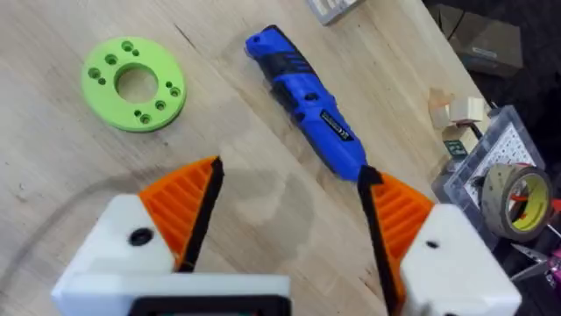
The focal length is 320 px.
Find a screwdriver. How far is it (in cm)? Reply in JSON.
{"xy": [306, 104], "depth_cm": 34.9}
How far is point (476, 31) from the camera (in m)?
1.649
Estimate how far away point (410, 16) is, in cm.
46.7
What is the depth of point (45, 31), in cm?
28.7
